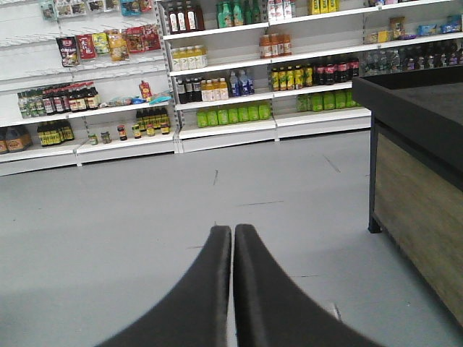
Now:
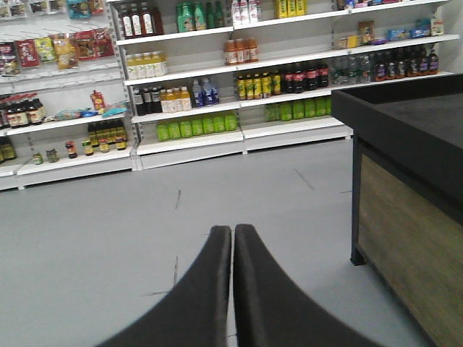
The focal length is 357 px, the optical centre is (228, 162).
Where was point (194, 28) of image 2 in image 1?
[233, 24]
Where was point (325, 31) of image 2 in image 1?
[356, 26]
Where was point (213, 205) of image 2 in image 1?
[247, 183]
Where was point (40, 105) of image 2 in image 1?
[96, 92]
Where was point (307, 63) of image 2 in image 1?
[338, 57]
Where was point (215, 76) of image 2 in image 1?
[251, 68]
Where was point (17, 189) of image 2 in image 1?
[76, 165]
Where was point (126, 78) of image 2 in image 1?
[171, 70]
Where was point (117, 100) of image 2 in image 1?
[162, 90]
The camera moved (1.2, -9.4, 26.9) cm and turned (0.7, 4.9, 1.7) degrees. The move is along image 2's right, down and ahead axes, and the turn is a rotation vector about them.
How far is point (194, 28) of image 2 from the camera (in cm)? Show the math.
In image 1: (233, 24)
Lens distortion: small
Corrected for the turn = (233, 24) rotated by (-0.7, -4.9, -1.7) degrees = (198, 29)
Shift in x = 198 - 194 = 4 px, too small to triangulate
Estimated depth: about 281.9 cm
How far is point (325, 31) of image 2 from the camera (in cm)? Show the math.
In image 1: (356, 26)
Lens distortion: small
Corrected for the turn = (356, 26) rotated by (-0.7, -4.9, -1.7) degrees = (318, 31)
Shift in x = 318 - 325 = -7 px, too small to triangulate
Estimated depth: about 311.5 cm
